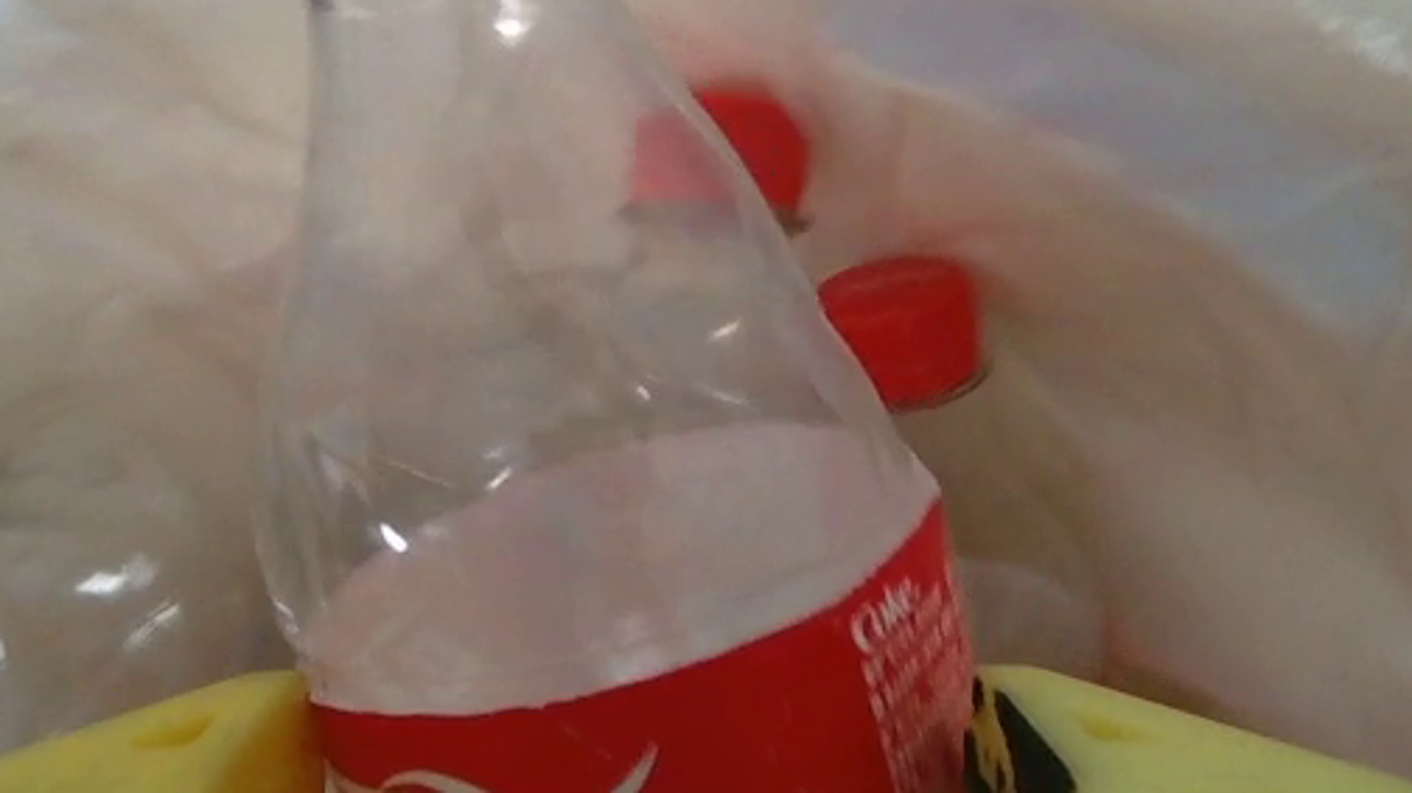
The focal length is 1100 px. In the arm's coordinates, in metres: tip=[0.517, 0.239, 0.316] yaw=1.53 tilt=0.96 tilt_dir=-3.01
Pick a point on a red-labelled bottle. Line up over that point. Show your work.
Red-labelled bottle: at (584, 449)
Going straight down, the gripper lands at: (640, 729)
Offset right in the picture ≈ 0.001 m
Offset up in the picture ≈ 0.017 m
Picture right, in the arm's axes = (cos(yaw), sin(yaw)) = (cos(1.53), sin(1.53)) = (0.041, 0.999)
Picture up, in the arm's axes = (-sin(yaw), cos(yaw)) = (-0.999, 0.041)
Move = offset right × picture right + offset up × picture up = 0.001 × (0.041, 0.999) + 0.017 × (-0.999, 0.041) = (-0.017, 0.002) m
New position = tip + move = (0.517, 0.239) + (-0.017, 0.002) = (0.500, 0.241) m
Length of the move = √((-0.017)² + 0.002²) = 0.017 m
Lined up to begin with (within 0.02 m)? 0.017 < 0.02, so yes
